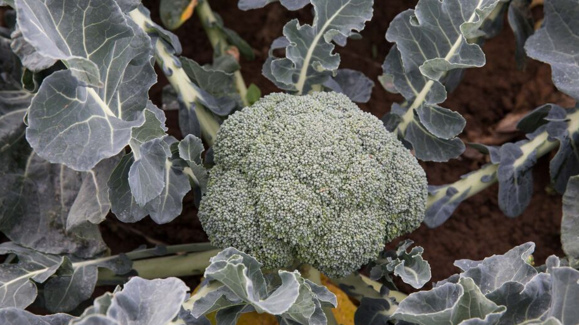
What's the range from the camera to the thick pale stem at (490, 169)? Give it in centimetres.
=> It's about 71.0 centimetres away.
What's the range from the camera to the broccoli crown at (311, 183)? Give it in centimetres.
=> It's about 61.8 centimetres away.
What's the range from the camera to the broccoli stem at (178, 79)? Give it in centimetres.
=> It's about 67.1 centimetres away.
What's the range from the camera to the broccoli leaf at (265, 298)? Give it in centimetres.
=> It's about 56.6 centimetres away.
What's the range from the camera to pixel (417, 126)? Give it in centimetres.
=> It's about 68.7 centimetres away.
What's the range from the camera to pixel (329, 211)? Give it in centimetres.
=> It's about 62.3 centimetres away.
